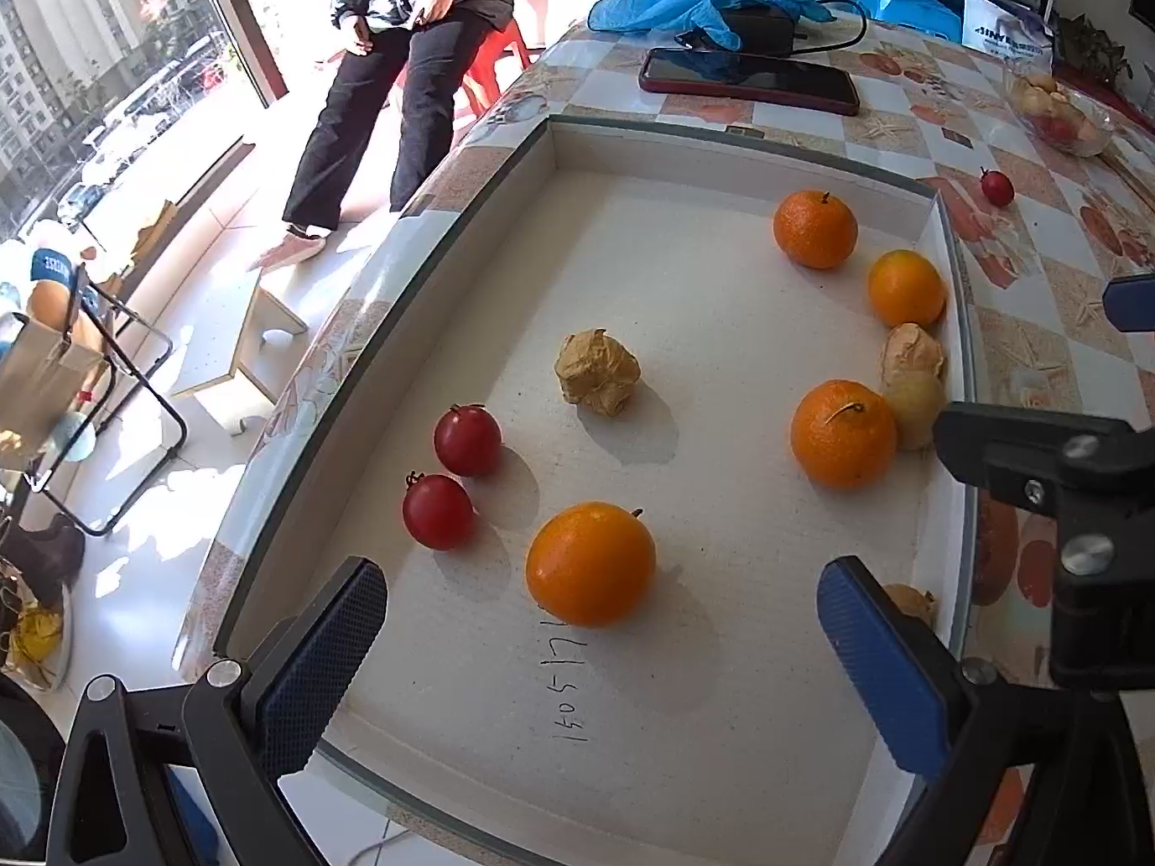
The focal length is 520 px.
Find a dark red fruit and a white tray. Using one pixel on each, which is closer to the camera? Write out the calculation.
Dark red fruit: pixel (438, 510), depth ≈ 15.2 cm
White tray: pixel (727, 779), depth ≈ 12.0 cm
Depths: 12.0 < 15.2
Closer to the camera: white tray
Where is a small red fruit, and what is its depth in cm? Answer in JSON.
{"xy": [997, 189], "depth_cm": 22.3}
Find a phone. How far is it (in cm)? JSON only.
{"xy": [731, 75], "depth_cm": 30.7}
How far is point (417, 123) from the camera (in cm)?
100.5
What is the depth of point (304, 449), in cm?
15.6
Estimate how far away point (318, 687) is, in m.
0.070
